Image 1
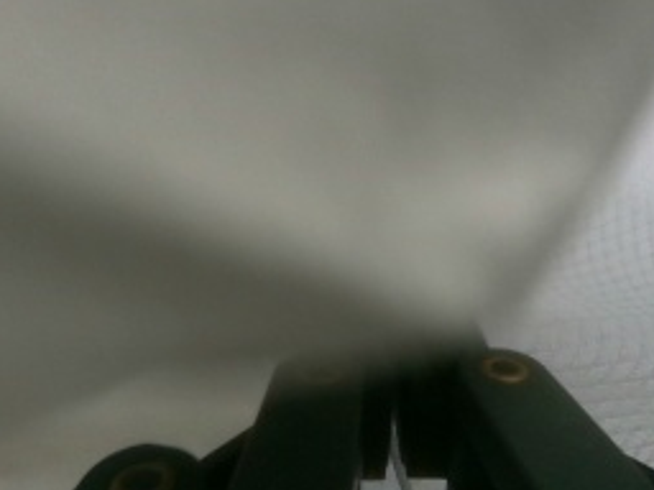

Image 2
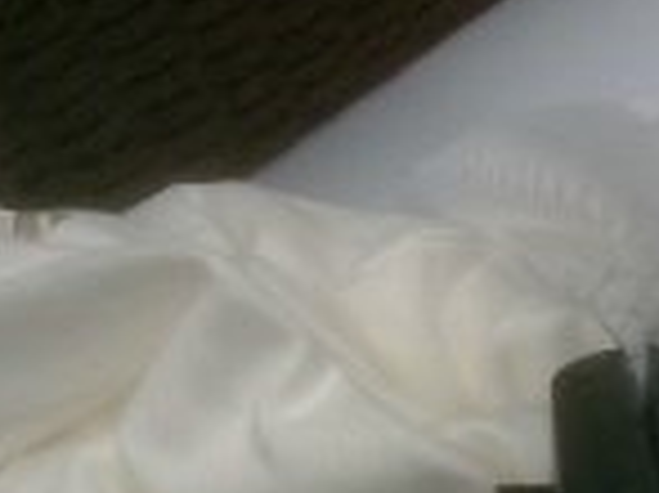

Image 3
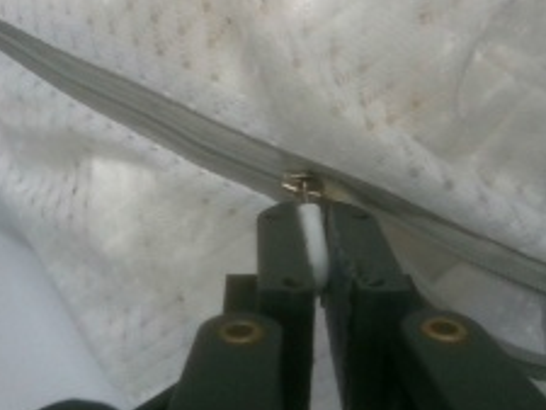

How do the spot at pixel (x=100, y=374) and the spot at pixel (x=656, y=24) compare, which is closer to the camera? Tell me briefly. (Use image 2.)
The spot at pixel (x=100, y=374) is nearer the lens.
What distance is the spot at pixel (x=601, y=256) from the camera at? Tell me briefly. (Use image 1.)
Maybe 21.2 cm.
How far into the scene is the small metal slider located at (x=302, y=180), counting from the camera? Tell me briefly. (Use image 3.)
Depth: 10.2 cm.
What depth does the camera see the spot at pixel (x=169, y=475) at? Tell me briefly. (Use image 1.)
I'd estimate 6.1 cm.
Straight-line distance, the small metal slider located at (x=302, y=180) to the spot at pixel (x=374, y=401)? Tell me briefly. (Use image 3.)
About 4.3 cm apart.
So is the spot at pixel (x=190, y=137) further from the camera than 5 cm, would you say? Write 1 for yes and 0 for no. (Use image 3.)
1
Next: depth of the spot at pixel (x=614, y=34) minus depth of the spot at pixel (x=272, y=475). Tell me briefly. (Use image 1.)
Roughly 20.0 cm farther from the camera.
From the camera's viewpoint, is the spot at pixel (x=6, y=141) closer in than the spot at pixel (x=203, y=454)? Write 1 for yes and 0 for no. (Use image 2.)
0
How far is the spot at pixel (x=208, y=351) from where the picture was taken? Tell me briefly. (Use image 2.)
It's 17.0 cm away.
